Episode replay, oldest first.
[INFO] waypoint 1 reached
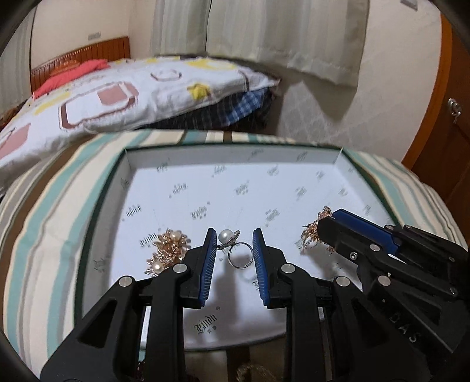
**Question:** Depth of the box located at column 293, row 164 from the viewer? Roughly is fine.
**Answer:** 259mm

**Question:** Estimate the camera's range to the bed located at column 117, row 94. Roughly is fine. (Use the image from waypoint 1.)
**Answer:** 412mm

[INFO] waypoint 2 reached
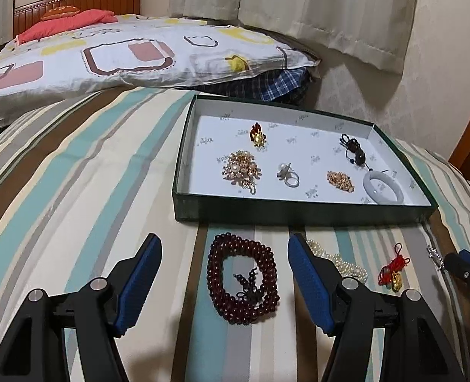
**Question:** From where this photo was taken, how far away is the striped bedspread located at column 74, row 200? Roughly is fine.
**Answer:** 189mm

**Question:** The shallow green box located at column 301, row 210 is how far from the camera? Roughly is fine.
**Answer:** 195mm

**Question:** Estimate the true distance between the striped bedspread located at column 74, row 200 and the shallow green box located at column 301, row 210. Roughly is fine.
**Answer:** 214mm

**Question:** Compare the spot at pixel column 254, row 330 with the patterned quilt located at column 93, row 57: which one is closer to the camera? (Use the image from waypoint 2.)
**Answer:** the spot at pixel column 254, row 330

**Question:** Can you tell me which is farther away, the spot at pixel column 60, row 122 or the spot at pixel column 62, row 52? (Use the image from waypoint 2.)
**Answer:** the spot at pixel column 62, row 52

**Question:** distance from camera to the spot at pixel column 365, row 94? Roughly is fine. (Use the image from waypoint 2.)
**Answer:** 803mm

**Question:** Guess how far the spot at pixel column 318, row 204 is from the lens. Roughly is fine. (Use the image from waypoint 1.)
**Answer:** 208mm

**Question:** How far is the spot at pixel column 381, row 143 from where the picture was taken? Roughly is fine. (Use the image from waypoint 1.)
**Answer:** 589mm

